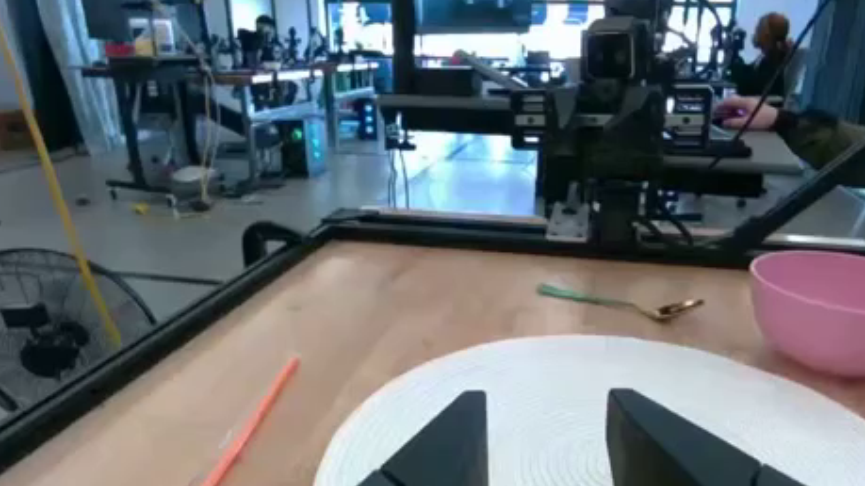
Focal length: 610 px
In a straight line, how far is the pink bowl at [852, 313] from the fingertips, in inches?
approx. 16.0 in
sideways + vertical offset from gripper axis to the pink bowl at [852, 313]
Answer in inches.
right by 9.7 in / down by 3.8 in
